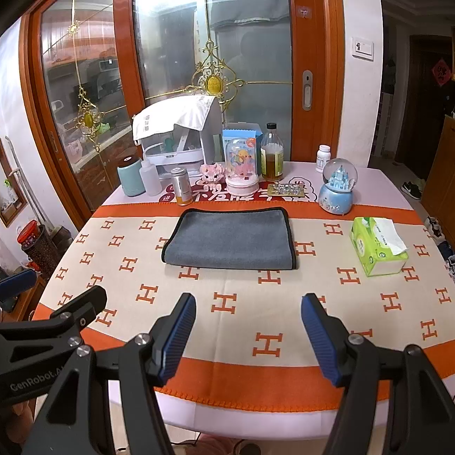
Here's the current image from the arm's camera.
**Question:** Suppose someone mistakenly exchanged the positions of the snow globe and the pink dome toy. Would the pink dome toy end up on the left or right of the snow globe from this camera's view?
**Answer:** Right

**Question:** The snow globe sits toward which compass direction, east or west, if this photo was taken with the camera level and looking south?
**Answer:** West

